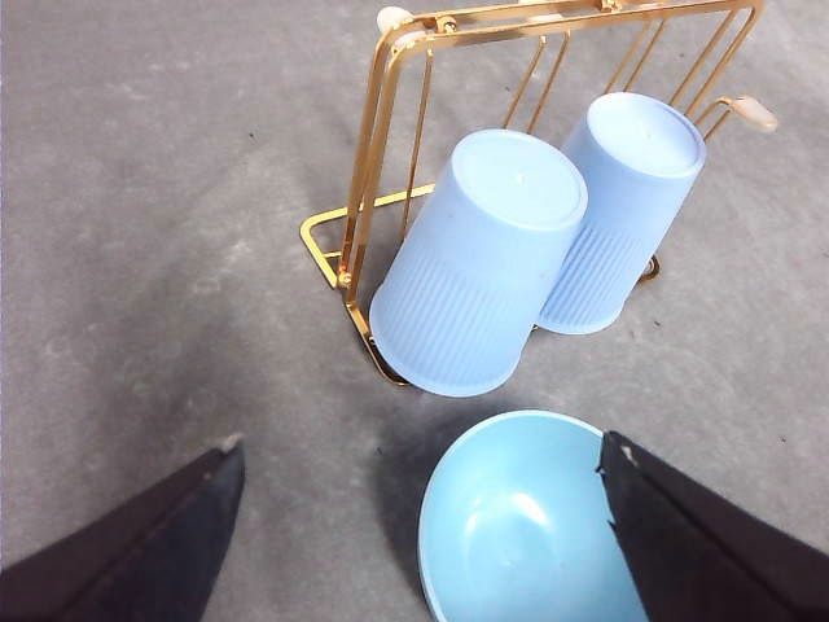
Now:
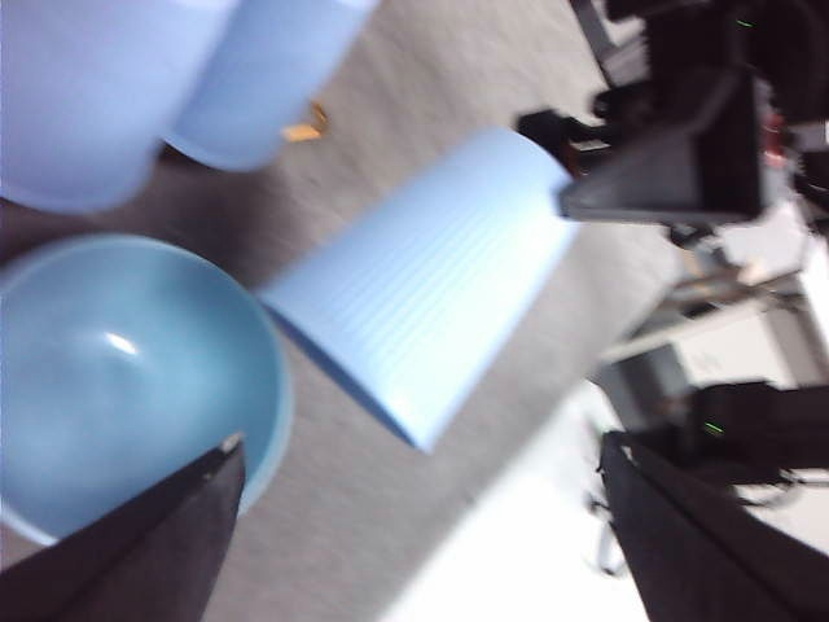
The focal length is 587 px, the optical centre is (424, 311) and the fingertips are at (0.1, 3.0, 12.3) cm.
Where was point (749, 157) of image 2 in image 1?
out of view
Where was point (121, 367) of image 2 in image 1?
[525, 526]
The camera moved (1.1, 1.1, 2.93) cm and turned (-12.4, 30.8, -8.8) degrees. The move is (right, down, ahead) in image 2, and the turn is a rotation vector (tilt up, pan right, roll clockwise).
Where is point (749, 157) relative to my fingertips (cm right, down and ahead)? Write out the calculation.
Same point in image 1: out of view, so can't triangulate
Depth by eye ≈ 21.5 cm
Right of the camera = (x - centre x) · depth / focal length = (749 - 424) · 21.5 / 587 = 11.9 cm
Down from the camera = (y - centre y) · depth / focal length = (157 - 311) · 21.5 / 587 = -5.6 cm
Offset = (right, down, depth) - fingertips = (11.9, -5.6, 21.5) - (0.1, 3.0, 12.3) = (11.8, -8.6, 9.2) cm
Between the fingers? no
